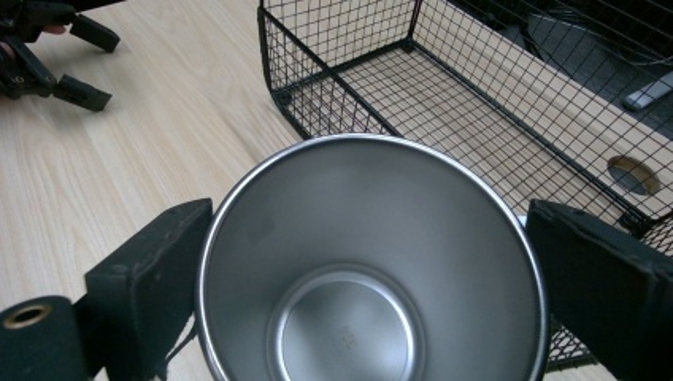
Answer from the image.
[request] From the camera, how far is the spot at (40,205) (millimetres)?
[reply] 278 mm
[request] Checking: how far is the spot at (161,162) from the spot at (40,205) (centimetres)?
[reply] 9.6 cm
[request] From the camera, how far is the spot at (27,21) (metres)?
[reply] 0.316 m
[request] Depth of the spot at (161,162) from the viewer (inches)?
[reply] 12.1 in
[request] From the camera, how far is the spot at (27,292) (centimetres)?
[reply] 24.0 cm
